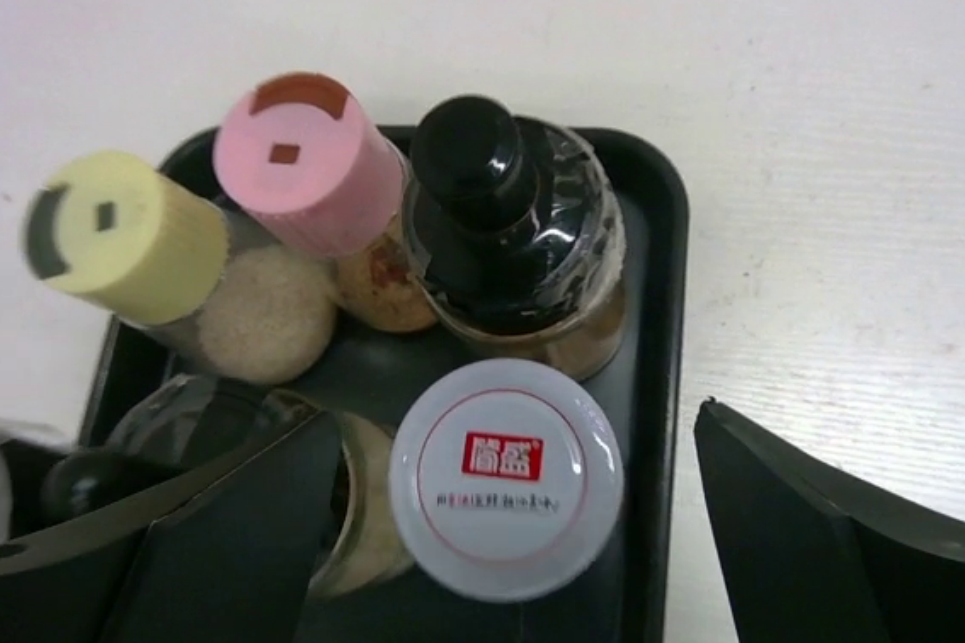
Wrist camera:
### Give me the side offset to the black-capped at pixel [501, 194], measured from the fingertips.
3 millimeters left.

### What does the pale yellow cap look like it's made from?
It looks like it's made of plastic.

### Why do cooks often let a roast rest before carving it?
Resting helps the meat hold on to its juices when it's cut.

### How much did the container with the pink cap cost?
Can't tell from the photo.

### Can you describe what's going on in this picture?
A dark tray holding several bottles and jars, some of which look like seasoning shakers, sits on a pale surface. Their tops come in pink, pale yellow, black and white. Dark gripper fingers reach in from the bottom corners of the view.

